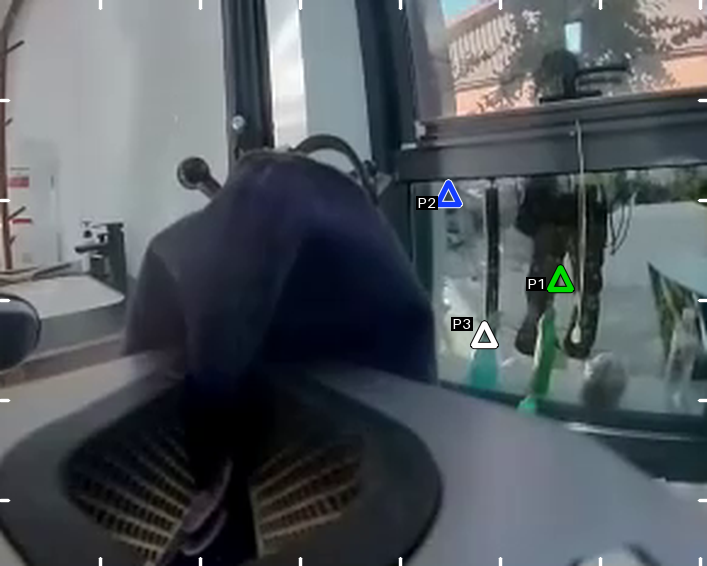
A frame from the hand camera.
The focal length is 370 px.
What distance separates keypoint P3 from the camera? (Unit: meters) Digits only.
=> 0.960
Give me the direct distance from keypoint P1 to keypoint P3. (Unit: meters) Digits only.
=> 0.224
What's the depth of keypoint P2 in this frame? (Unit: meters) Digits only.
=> 0.875
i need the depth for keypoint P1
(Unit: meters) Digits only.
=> 0.826
